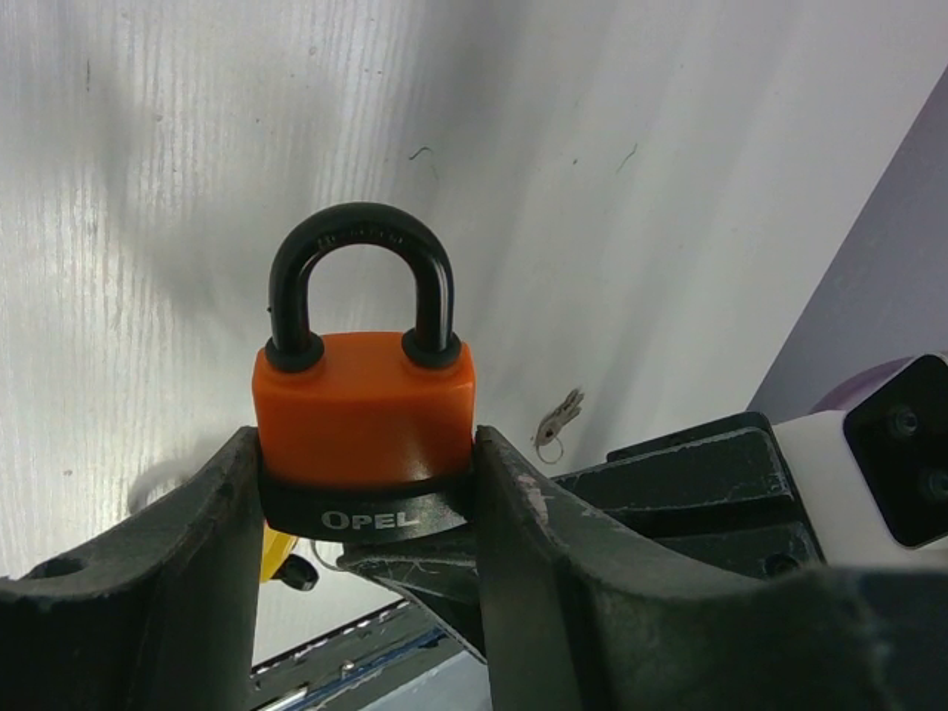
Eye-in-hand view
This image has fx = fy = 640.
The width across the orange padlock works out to 0.04 meters.
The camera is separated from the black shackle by 0.10 meters.
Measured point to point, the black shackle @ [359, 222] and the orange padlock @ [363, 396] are 0.03 meters apart.
